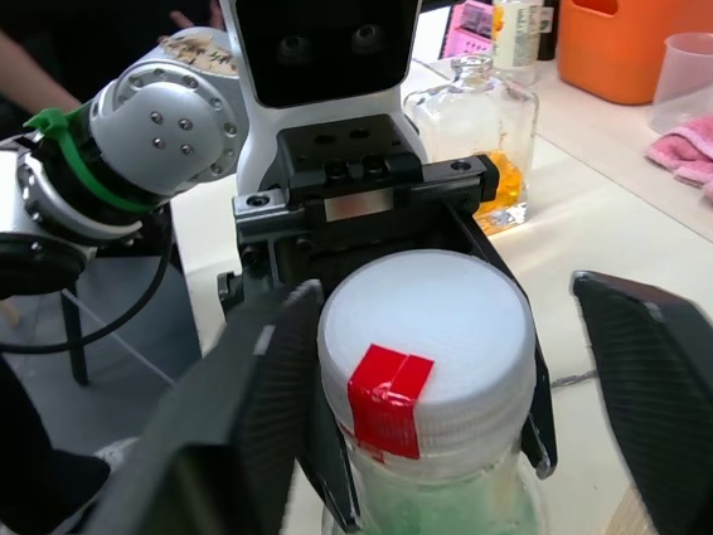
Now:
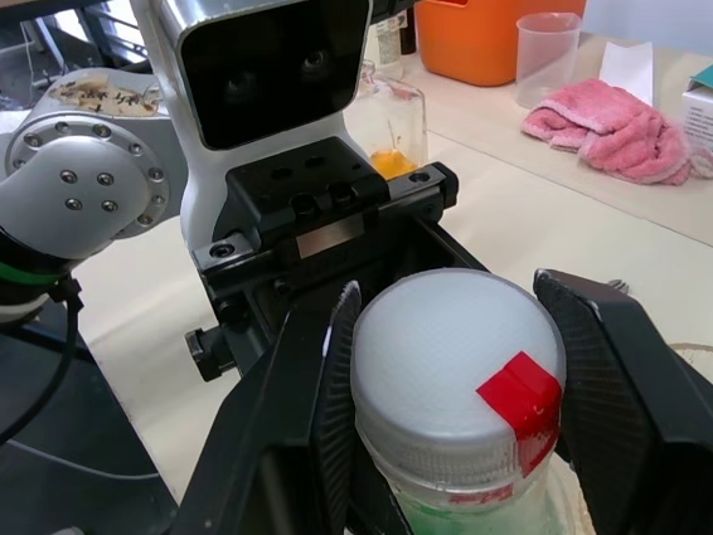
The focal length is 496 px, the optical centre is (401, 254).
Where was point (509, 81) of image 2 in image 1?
[646, 102]
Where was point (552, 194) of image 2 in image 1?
[661, 227]
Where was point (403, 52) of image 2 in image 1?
[540, 57]
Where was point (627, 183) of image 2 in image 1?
out of view
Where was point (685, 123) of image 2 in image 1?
out of view
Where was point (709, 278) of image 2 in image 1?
out of view
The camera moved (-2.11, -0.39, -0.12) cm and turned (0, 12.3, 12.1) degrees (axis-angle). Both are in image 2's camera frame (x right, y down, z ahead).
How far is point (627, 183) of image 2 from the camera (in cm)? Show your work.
Same point in image 1: out of view, so can't triangulate
Estimated depth ≈ 46.5 cm
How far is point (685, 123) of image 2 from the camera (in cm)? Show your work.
Same point in image 1: out of view, so can't triangulate
Estimated depth ≈ 47.4 cm
